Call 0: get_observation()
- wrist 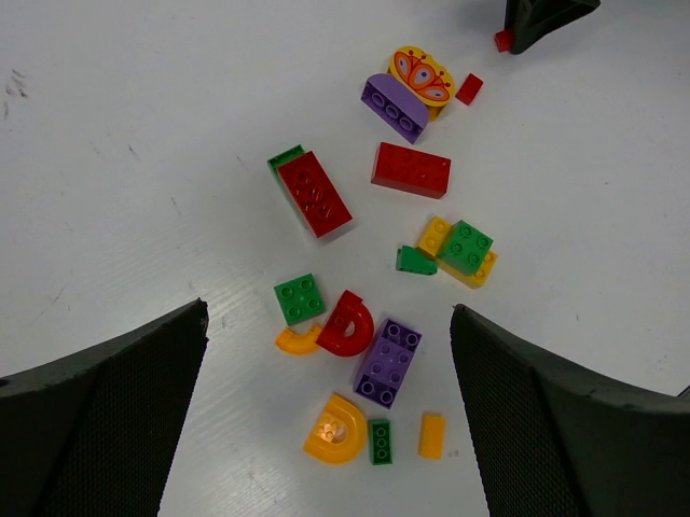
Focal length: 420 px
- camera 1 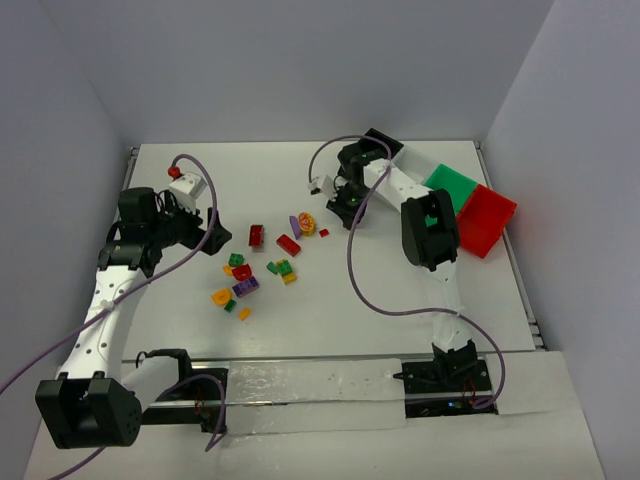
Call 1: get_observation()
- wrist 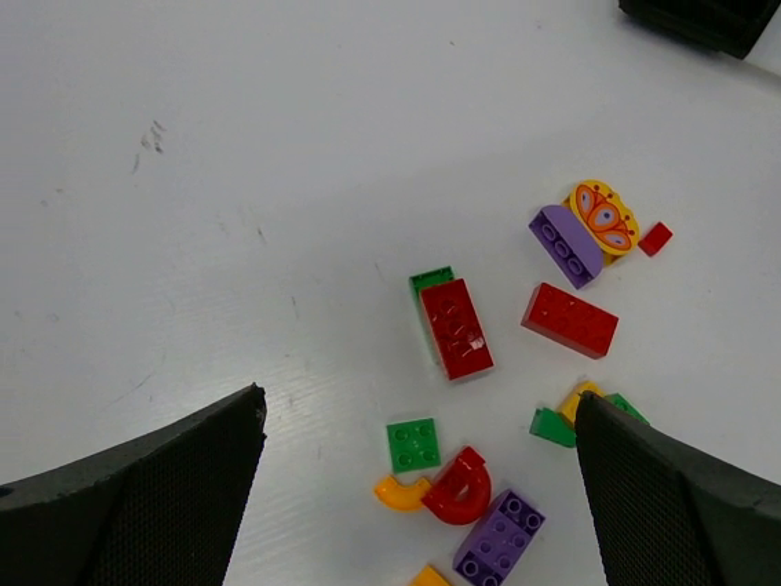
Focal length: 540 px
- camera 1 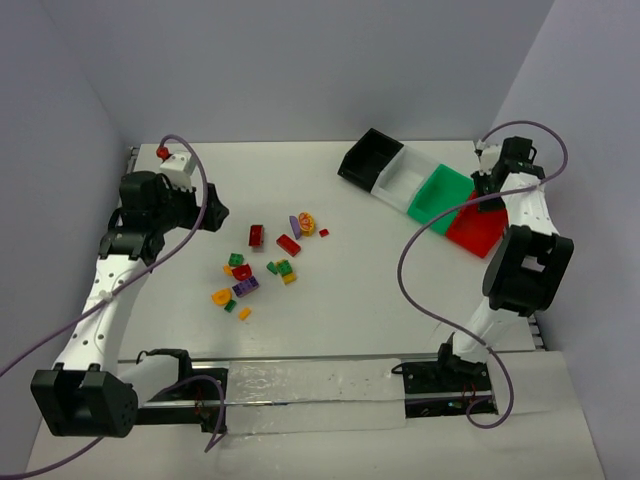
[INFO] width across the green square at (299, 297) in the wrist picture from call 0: 1.3 inches
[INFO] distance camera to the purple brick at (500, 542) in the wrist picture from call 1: 13.8 inches
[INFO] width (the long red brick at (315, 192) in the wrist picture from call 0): 1.3 inches
